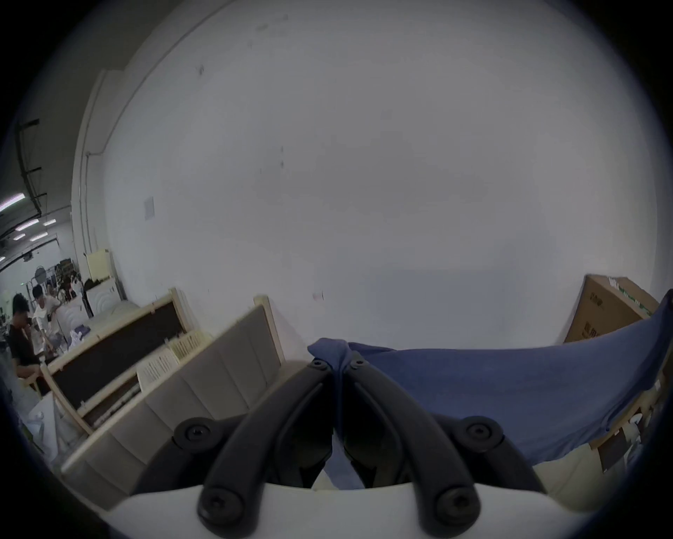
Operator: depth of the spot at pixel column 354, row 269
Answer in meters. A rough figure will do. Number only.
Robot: 0.72
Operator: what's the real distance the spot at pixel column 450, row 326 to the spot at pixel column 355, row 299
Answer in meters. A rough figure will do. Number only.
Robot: 0.40
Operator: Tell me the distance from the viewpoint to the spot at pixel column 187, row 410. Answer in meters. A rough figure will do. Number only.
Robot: 0.39
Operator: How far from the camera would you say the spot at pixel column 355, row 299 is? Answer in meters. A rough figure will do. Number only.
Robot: 0.76
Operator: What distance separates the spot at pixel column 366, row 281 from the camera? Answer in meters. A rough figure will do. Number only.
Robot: 0.72
